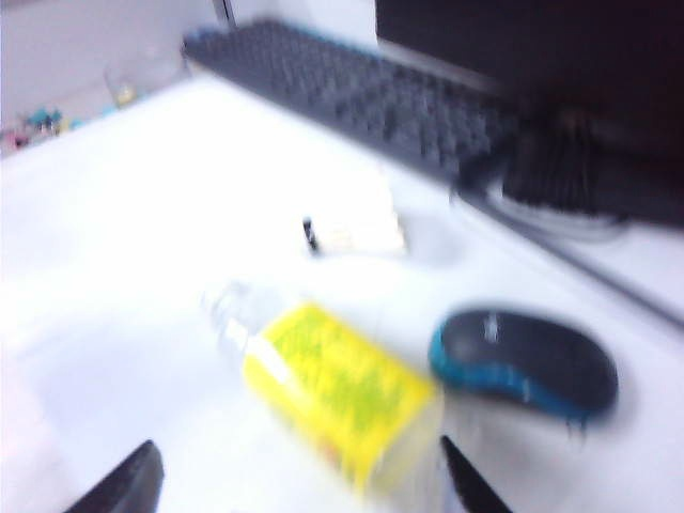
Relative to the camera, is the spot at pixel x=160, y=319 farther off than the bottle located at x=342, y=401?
Yep.

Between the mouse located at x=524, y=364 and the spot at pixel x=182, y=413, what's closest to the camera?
The mouse located at x=524, y=364.

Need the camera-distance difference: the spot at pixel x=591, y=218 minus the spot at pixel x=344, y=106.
-10.8 centimetres.

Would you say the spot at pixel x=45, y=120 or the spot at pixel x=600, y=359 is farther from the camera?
The spot at pixel x=45, y=120.

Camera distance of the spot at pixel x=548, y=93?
32.3 centimetres.

